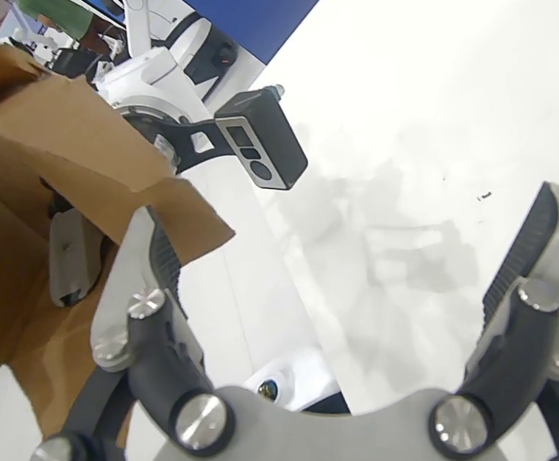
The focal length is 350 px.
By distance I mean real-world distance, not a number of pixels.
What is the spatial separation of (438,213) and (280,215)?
0.208 metres

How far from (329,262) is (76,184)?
289mm

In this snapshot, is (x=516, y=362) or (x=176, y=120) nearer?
(x=516, y=362)

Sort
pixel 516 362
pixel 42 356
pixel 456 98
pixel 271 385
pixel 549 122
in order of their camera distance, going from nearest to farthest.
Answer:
pixel 516 362, pixel 42 356, pixel 549 122, pixel 456 98, pixel 271 385

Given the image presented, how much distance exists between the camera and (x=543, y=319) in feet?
0.208

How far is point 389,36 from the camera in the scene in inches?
16.38

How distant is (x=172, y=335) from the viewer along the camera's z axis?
0.088 meters

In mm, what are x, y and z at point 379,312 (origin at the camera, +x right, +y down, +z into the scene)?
(95, 73, 322)

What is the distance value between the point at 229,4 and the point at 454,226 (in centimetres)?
133.9

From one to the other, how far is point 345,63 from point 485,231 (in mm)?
312

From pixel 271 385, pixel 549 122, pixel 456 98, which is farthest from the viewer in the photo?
pixel 271 385

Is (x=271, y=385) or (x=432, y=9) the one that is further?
(x=271, y=385)

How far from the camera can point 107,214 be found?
0.135m

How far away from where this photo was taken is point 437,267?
0.293 meters

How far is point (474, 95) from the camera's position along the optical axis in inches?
12.15

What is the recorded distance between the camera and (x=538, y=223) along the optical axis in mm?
81

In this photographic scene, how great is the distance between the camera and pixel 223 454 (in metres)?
0.059

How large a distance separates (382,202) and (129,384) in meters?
0.311

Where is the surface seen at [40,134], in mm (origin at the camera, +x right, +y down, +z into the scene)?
(-75, -30, 116)

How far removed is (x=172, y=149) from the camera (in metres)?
0.288

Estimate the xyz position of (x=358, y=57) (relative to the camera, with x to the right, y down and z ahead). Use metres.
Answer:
(0.112, -0.234, 0.446)

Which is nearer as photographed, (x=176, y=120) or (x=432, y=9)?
(x=176, y=120)

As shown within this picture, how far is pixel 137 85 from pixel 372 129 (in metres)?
0.247
